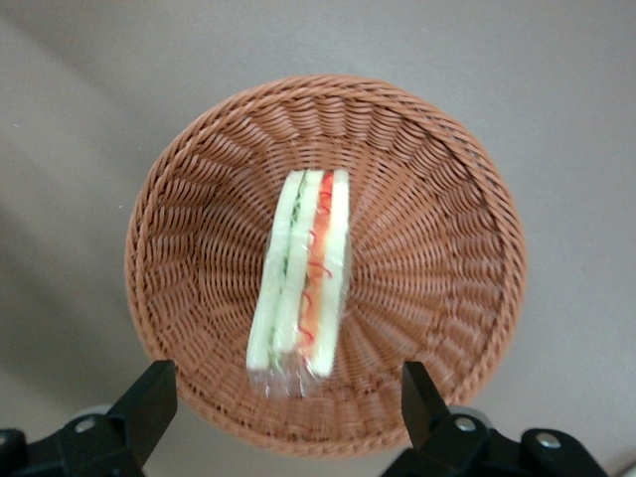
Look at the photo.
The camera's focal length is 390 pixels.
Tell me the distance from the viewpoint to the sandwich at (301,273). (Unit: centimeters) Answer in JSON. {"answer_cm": 24.1}
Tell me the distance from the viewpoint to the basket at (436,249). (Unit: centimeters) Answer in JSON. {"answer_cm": 31.5}
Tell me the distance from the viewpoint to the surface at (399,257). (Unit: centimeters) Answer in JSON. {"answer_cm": 31.4}
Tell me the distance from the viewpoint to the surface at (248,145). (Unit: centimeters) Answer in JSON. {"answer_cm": 29.3}
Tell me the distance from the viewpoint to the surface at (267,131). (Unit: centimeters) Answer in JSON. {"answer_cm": 28.6}
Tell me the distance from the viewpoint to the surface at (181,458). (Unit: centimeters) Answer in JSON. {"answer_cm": 37.9}
